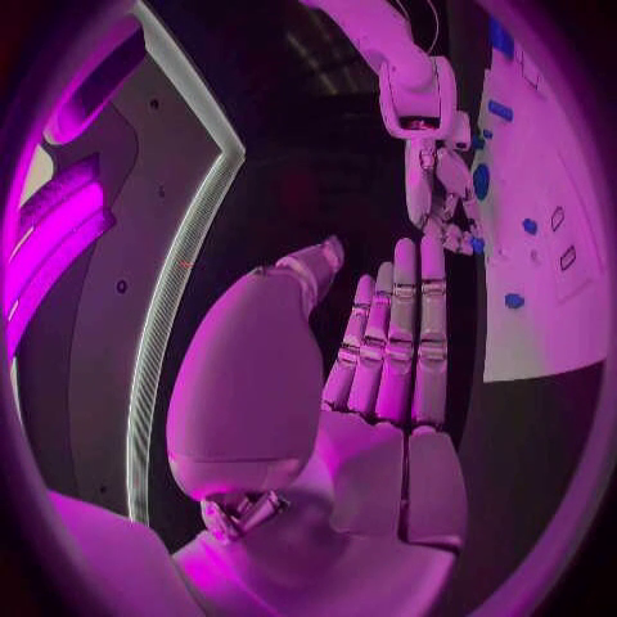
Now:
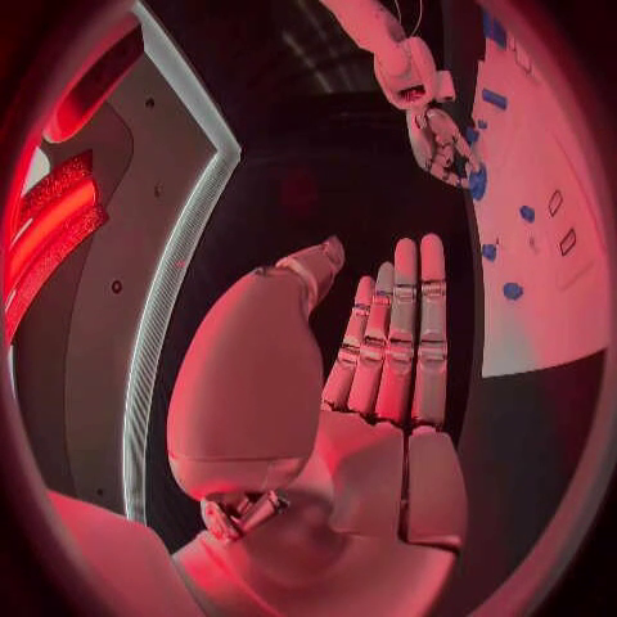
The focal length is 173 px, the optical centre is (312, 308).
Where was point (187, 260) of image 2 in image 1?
[191, 260]
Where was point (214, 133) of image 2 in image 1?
[218, 134]
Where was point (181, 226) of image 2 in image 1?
[186, 227]
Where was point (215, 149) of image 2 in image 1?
[219, 150]
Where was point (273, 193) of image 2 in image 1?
[277, 195]
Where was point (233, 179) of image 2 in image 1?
[237, 180]
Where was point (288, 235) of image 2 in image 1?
[292, 238]
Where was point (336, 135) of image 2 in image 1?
[339, 137]
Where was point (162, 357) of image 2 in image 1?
[166, 359]
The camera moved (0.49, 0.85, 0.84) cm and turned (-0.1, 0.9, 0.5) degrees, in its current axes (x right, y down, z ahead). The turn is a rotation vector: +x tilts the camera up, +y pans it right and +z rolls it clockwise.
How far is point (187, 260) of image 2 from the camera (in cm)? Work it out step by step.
Same point in image 1: (191, 260)
Lens distortion: too large to triangulate
Depth ≈ 115.2 cm
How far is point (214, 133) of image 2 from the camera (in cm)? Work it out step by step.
Same point in image 1: (218, 134)
Lens distortion: too large to triangulate
Depth ≈ 121.5 cm
